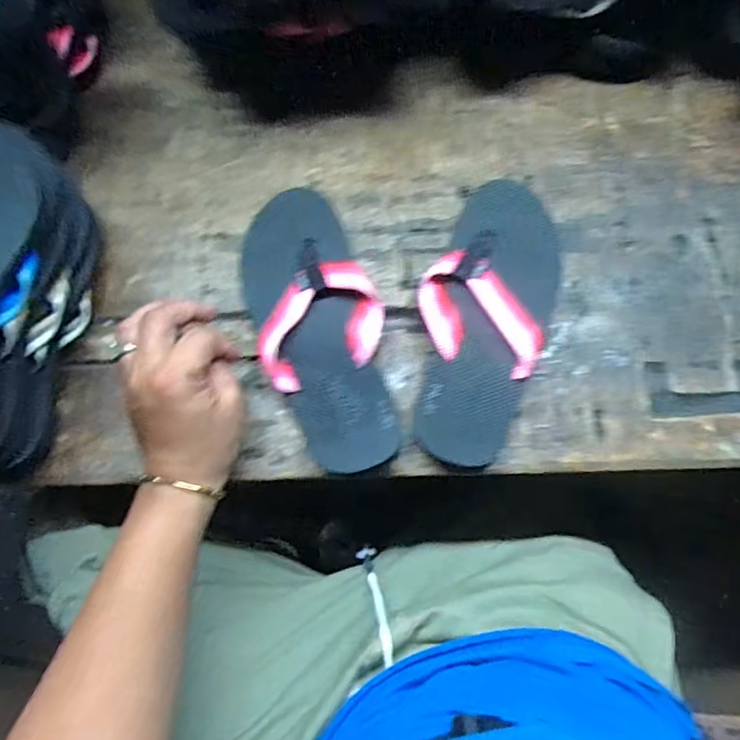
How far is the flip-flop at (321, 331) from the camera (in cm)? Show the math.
Edge pixels: (284, 190), (357, 473)
Actual size ≈ 23.3 cm
Size in the image = √((357 - 284)² + (473 - 190)²) = 292 px
Focal length ≈ 530 px
Depth = focal length × actual size / size in the image = 530 × 23.3 / 292 = 42.3 cm
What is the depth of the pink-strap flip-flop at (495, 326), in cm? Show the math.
Edge pixels: (523, 183), (441, 464)
Actual size ≈ 23.6 cm
Size in the image = √((523 - 441)² + (464 - 183)²) = 293 px
Depth = focal length × actual size / size in the image = 530 × 23.6 / 293 = 42.7 cm
